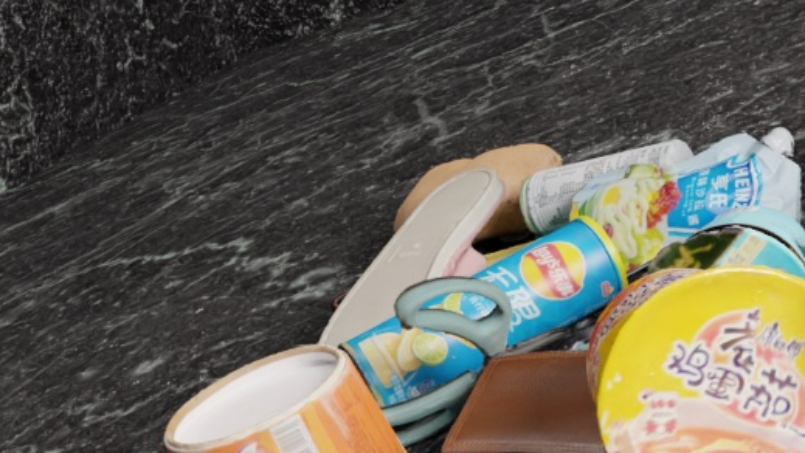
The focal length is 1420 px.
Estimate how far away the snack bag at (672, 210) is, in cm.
109.2
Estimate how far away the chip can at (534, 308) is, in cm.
104.6
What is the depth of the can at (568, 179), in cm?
119.2
